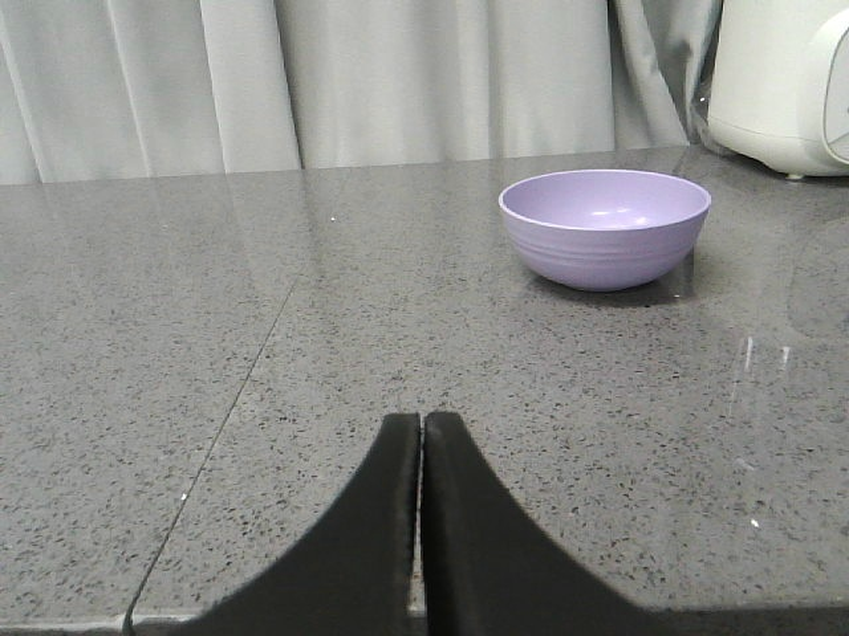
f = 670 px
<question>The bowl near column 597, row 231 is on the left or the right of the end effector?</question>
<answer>From what I can see, right.</answer>
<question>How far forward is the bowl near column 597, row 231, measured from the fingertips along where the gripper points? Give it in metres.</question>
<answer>0.271 metres more.</answer>
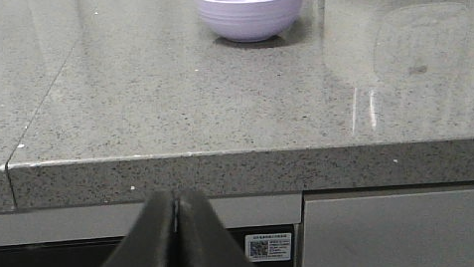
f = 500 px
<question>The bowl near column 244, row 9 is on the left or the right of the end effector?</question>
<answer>From what I can see, right.</answer>
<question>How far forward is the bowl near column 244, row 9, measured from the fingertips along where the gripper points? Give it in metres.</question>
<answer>0.434 metres more.</answer>
